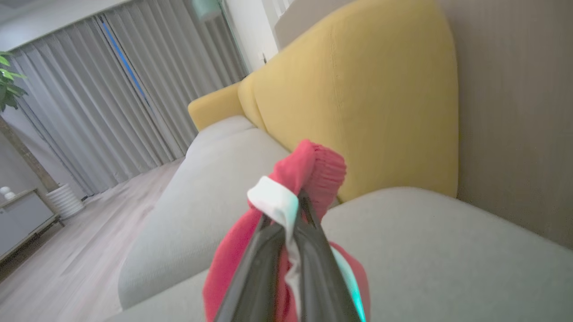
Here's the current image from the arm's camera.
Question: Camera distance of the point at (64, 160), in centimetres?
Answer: 292.0 centimetres

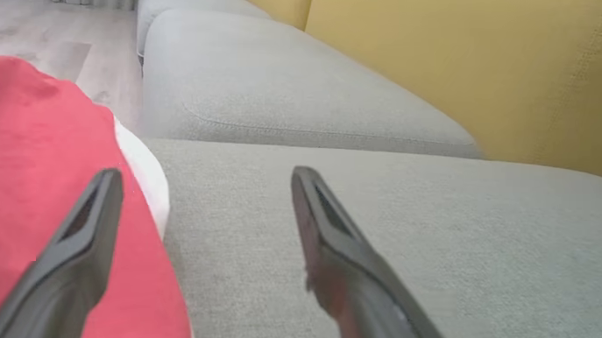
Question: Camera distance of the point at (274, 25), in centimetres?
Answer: 144.8 centimetres

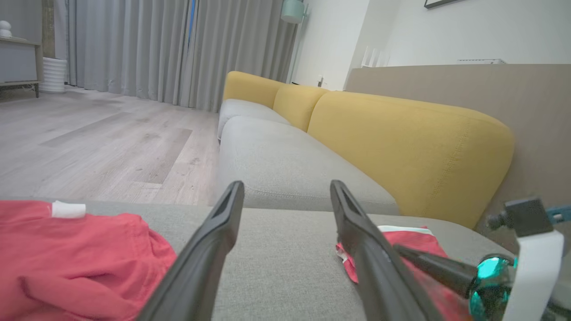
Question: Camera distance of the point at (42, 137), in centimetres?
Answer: 122.5 centimetres

